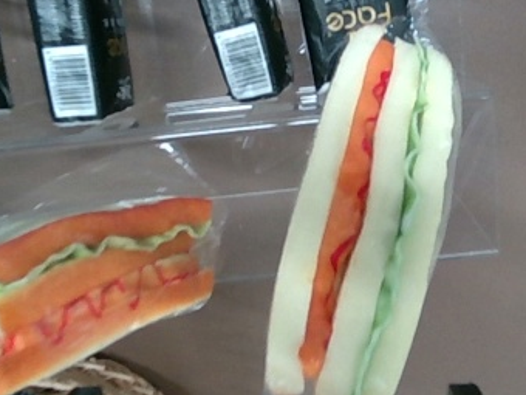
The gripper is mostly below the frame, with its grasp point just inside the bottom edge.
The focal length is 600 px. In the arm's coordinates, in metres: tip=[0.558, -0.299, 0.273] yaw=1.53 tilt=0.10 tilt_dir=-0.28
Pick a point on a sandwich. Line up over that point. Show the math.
Sandwich: at (358, 226)
Where the gripper would land: (291, 329)
Offset right in the image ≈ 0.022 m
Offset up in the image ≈ 0.025 m
Image right, in the arm's axes = (cos(yaw), sin(yaw)) = (cos(1.53), sin(1.53)) = (0.041, 0.999)
Image up, in the arm's axes = (-sin(yaw), cos(yaw)) = (-0.999, 0.041)
Move = offset right * image right + offset up * image up = 0.022 * (0.041, 0.999) + 0.025 * (-0.999, 0.041) = (-0.024, 0.023) m
New position = tip + move = (0.558, -0.299) + (-0.024, 0.023) = (0.534, -0.276) m
Length of the move = sqrt((-0.024)^2 + 0.023^2) = 0.033 m
Lined up before moving (within 0.02 m)? 0.033 >= 0.02, so no
